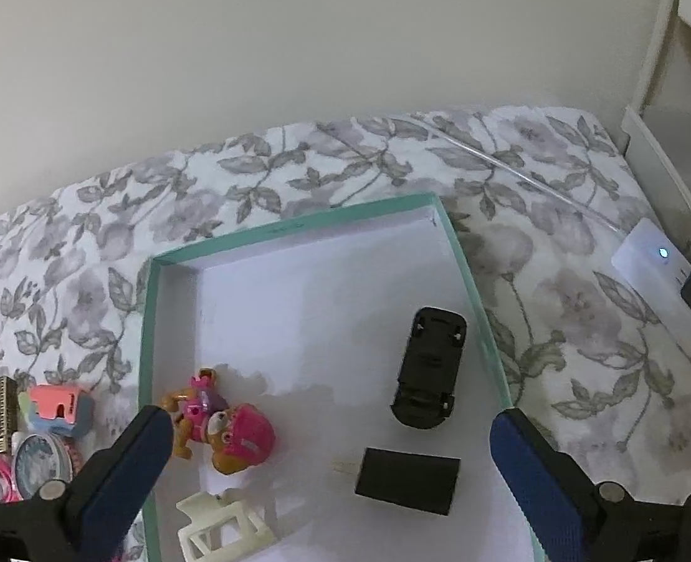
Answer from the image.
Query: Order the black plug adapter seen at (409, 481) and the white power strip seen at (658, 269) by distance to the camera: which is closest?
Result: The black plug adapter.
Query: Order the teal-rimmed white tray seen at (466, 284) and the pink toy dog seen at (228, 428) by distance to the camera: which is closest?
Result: The pink toy dog.
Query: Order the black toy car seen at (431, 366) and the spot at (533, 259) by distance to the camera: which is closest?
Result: The black toy car seen at (431, 366).
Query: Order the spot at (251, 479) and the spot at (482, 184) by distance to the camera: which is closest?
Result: The spot at (251, 479).
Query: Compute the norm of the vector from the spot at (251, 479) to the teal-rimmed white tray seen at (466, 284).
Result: 19.1 cm.
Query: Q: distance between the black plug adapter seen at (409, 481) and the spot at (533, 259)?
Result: 19.3 cm.
